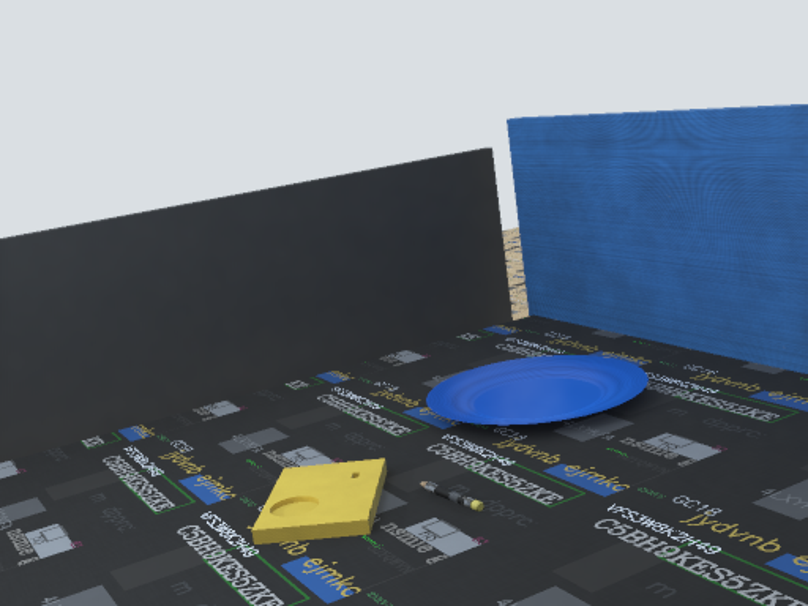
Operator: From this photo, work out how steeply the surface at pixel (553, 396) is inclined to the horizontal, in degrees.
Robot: 0°
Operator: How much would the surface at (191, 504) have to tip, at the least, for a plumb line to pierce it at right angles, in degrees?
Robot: 0°
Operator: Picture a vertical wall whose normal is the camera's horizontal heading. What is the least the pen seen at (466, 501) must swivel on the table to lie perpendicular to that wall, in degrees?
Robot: 33°
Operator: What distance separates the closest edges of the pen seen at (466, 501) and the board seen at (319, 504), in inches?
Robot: 1.4 in
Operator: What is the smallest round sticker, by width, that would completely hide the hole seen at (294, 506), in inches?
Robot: 1.8 in
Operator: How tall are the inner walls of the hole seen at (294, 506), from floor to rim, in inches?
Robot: 0.2 in
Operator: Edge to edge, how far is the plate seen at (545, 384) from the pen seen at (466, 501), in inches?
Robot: 5.1 in
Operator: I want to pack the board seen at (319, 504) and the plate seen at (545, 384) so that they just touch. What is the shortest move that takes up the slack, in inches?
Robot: 4.3 in
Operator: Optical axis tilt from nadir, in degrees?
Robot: 78°
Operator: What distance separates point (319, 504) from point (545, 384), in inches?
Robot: 15.3 in
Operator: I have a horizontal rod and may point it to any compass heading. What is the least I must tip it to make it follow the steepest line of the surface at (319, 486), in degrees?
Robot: 0°
